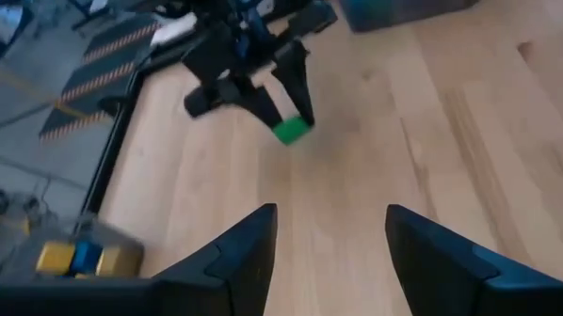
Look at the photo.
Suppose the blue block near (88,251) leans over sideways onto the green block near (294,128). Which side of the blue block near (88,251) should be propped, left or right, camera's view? right
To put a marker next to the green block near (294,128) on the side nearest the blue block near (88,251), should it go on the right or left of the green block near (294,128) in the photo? left
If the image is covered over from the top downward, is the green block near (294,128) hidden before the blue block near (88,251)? yes
